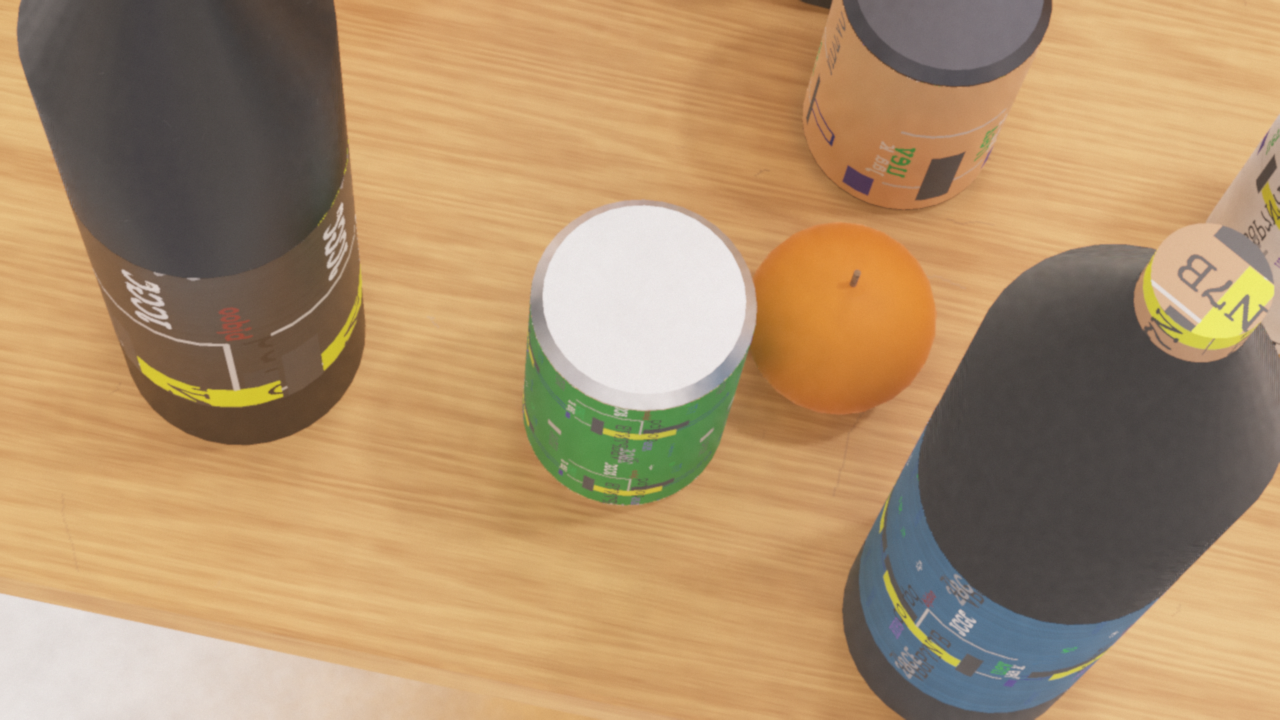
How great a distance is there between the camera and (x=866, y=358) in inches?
33.55

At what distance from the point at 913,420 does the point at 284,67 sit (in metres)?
0.326

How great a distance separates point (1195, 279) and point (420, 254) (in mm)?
391

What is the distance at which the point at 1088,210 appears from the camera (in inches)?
37.01

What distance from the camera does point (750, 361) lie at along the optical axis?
2.979ft

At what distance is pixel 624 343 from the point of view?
0.789 meters

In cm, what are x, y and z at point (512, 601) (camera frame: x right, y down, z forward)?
(-4.5, 8.6, 86.9)

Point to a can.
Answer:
(634, 350)

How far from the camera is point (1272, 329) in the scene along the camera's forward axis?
0.902 m

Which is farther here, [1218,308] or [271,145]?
[271,145]

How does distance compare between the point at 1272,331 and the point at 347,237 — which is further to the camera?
the point at 1272,331

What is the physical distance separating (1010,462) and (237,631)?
0.334m

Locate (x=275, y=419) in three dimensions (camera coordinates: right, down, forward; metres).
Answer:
(-0.128, 0.021, 0.865)

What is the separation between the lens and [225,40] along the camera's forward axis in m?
0.646

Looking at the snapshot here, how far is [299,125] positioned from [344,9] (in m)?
0.278

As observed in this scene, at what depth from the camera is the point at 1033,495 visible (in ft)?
2.119

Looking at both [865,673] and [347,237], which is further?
[865,673]

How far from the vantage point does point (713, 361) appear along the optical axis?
2.587 feet
